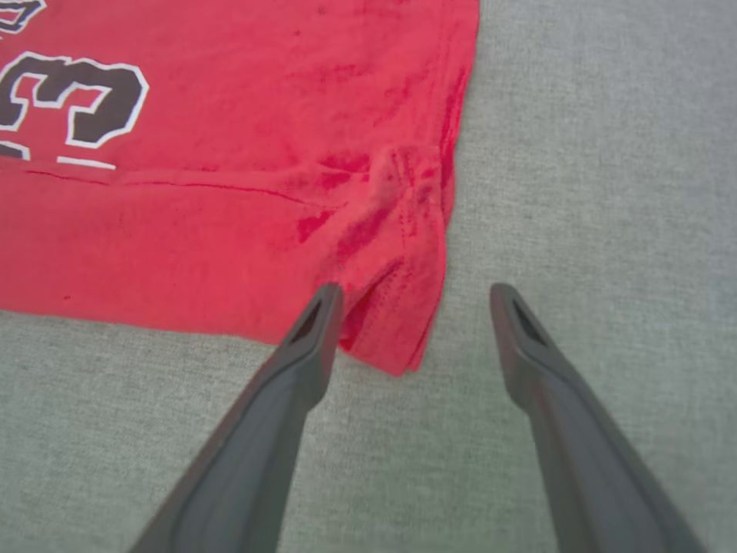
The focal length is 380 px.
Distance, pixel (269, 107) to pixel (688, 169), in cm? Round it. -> 18
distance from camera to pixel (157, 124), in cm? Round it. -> 17
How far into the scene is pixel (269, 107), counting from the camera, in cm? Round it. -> 16
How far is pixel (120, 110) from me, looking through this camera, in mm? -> 175
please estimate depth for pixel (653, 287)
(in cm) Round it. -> 14
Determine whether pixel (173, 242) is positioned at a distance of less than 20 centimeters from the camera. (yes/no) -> yes
